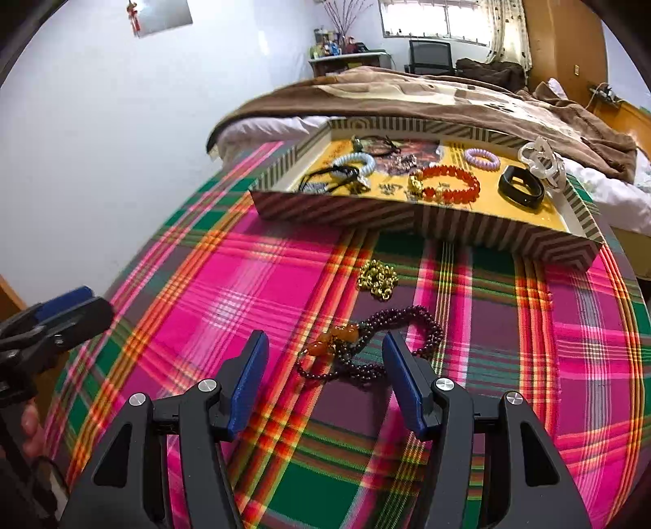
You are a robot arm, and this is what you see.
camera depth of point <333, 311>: 0.16 metres
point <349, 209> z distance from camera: 0.19 metres
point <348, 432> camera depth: 0.11 metres
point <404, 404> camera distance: 0.08 metres
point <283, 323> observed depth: 0.16 metres
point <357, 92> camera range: 0.76 metres
